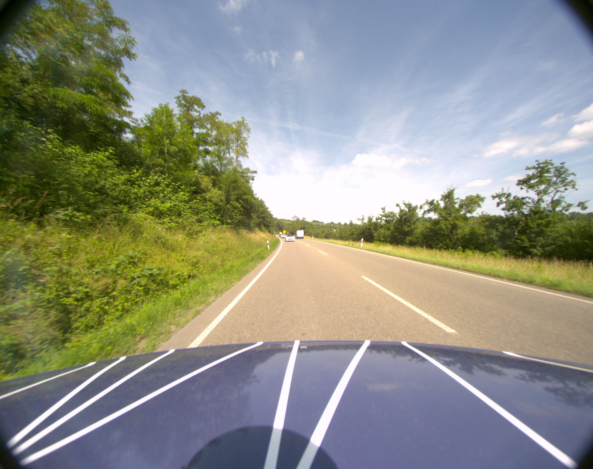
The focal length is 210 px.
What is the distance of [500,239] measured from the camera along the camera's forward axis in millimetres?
21556

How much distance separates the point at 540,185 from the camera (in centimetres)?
1870

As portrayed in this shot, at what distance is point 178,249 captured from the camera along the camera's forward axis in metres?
8.64

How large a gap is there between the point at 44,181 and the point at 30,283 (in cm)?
372

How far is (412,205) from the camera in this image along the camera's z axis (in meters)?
35.7

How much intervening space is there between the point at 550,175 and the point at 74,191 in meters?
32.2

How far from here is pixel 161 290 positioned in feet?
20.3

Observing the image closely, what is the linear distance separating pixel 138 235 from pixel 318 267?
7.34m

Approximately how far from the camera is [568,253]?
16.9 m

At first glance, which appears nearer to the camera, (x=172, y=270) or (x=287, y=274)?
(x=172, y=270)

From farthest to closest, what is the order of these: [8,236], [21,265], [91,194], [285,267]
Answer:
[285,267], [91,194], [8,236], [21,265]

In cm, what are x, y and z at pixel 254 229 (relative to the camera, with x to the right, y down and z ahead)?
(-769, -138, 3701)

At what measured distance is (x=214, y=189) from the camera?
69.9ft

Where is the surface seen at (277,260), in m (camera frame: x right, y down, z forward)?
(-1.29, 1.52, 13.46)

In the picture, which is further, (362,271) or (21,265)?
(362,271)

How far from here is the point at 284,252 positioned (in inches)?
745

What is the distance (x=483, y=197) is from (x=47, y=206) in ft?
122

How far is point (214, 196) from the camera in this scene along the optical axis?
1791cm

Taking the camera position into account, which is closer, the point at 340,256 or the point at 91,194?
the point at 91,194

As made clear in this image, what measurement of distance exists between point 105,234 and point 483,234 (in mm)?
33152

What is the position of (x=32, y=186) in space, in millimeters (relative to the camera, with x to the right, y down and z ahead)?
(-6827, -1302, 5352)

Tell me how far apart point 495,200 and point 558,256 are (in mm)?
6633

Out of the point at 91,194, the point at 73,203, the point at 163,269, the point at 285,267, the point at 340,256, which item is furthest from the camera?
the point at 340,256
